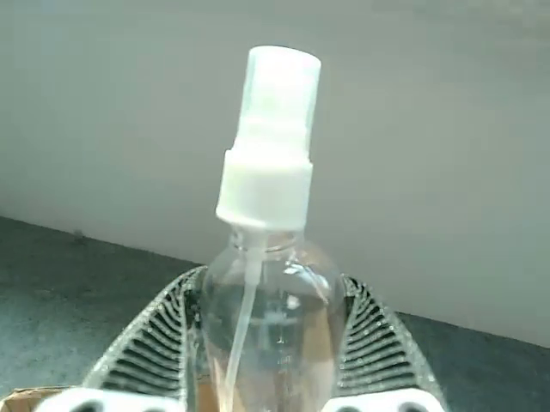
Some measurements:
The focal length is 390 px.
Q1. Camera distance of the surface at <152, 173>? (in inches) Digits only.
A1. 12.6

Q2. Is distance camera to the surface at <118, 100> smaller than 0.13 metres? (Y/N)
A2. N

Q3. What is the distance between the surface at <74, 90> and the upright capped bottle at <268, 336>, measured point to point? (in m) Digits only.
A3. 0.276

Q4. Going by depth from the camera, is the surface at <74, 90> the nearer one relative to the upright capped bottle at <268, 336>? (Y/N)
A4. N

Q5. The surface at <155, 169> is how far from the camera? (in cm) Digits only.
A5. 31.7

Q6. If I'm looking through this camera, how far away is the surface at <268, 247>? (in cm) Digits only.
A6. 10.5

